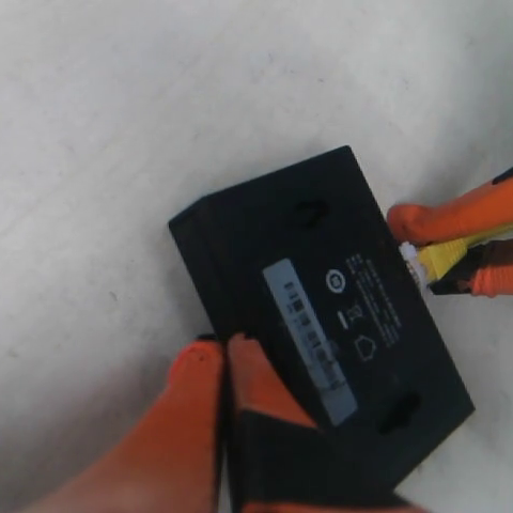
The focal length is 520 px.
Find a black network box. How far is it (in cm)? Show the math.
Pixel: (296, 266)
Edges: (254, 179), (398, 481)
Size in the image = √((398 - 254)² + (481 - 179)²) = 335 px
Actual size ≈ 7.2 cm
Depth = focal length × actual size / size in the image = 520 × 7.2 / 335 = 11.2 cm
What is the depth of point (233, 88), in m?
0.146
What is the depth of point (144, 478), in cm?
6.5
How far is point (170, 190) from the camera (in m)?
0.128
